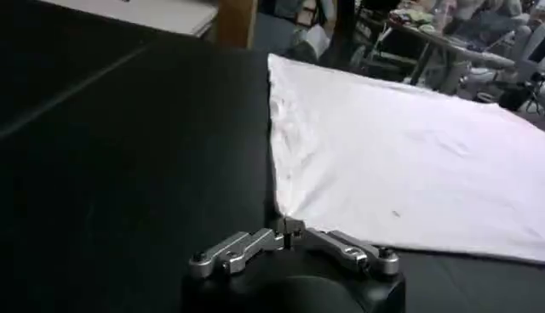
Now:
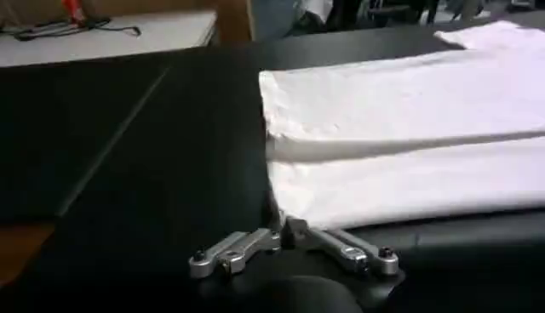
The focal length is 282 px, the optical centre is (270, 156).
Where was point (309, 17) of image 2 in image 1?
[305, 46]
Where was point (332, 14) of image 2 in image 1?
[327, 52]
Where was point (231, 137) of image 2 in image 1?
[197, 146]
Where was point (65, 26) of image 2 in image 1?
out of view
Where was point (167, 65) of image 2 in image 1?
[148, 42]
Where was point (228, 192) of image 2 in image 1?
[174, 217]
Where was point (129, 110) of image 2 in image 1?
[84, 77]
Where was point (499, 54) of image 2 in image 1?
[485, 140]
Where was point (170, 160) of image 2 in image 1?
[113, 153]
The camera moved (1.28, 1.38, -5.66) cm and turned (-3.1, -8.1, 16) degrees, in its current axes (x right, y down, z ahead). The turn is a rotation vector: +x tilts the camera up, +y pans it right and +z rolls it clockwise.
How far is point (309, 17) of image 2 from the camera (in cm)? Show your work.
Same point in image 1: (305, 46)
Lens distortion: small
Without the rotation = (305, 46) rotated by (3.1, 8.1, -16) degrees = (312, 14)
Parallax in x = 312 - 309 = 3 px, too small to triangulate
Depth: about 357.0 cm
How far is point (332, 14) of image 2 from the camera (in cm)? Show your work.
Same point in image 1: (327, 52)
Lens distortion: small
Without the rotation = (327, 52) rotated by (3.1, 8.1, -16) degrees = (336, 13)
Parallax in x = 336 - 332 = 4 px, too small to triangulate
Depth: about 179.6 cm
